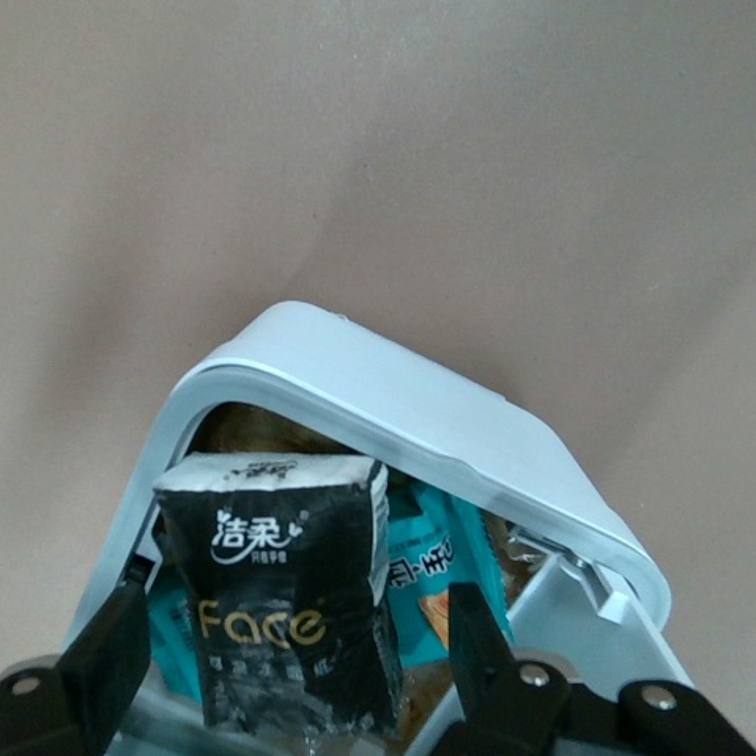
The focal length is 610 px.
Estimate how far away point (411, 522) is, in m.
0.178
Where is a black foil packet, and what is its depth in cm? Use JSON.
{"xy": [279, 599], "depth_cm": 15.0}
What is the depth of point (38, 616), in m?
0.331
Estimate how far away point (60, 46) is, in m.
0.242
